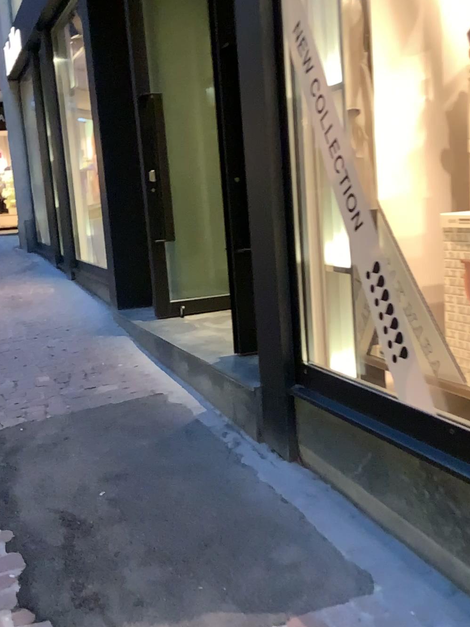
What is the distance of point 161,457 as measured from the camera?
10.5 feet

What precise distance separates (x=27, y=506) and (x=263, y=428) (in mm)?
1001

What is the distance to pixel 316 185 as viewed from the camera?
9.21 ft

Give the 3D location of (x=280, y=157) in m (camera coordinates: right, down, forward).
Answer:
(0.18, -0.60, 2.86)

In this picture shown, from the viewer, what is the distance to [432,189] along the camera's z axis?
3204 mm

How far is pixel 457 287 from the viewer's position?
300cm

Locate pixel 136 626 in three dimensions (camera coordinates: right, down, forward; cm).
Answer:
(-27, 85, 206)

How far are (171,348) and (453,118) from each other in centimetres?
209

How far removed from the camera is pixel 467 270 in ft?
9.50

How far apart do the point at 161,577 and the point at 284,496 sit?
0.64m

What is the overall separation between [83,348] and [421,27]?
296cm

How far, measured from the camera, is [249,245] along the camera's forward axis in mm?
3103

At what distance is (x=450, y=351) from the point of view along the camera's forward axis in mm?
2950

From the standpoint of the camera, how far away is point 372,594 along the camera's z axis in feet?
6.94

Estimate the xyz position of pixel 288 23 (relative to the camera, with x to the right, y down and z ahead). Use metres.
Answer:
(0.20, -1.08, 2.73)

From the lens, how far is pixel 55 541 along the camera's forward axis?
8.33 ft

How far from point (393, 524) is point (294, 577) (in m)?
0.40

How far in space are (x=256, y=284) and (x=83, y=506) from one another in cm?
109
